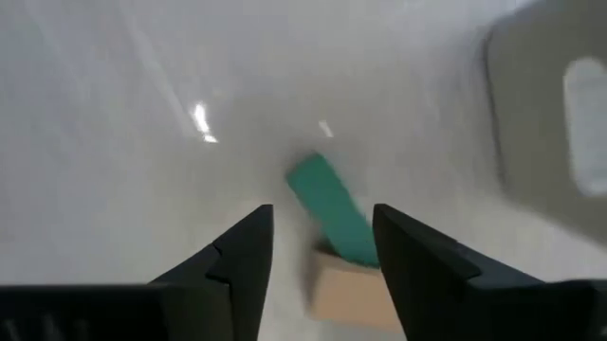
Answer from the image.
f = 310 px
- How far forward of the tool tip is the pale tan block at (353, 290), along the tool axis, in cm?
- Around 3.5 cm forward.
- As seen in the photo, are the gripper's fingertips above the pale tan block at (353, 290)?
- Yes.
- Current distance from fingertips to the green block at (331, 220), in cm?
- Around 5.8 cm to the green block at (331, 220).
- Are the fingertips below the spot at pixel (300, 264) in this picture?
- No.
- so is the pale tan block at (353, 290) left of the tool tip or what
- No.
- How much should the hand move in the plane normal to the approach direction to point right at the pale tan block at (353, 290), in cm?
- You'd move 1.6 cm right and 6.3 cm down.
